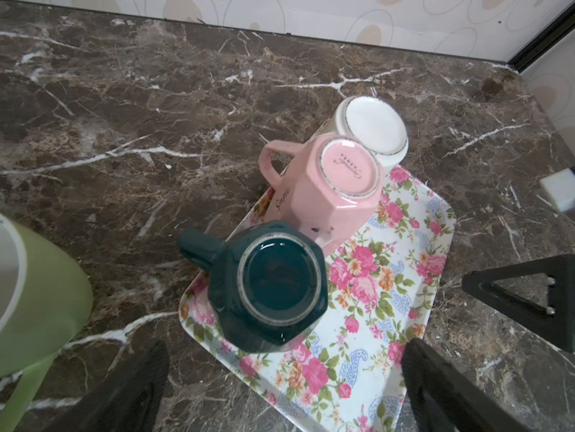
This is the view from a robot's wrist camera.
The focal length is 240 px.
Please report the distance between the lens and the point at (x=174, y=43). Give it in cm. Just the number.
32.4
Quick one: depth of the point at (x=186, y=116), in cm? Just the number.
28.8
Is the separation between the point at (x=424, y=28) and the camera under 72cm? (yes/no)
Yes.
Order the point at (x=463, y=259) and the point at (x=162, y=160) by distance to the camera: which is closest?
point at (x=162, y=160)
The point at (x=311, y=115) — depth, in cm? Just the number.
34.2
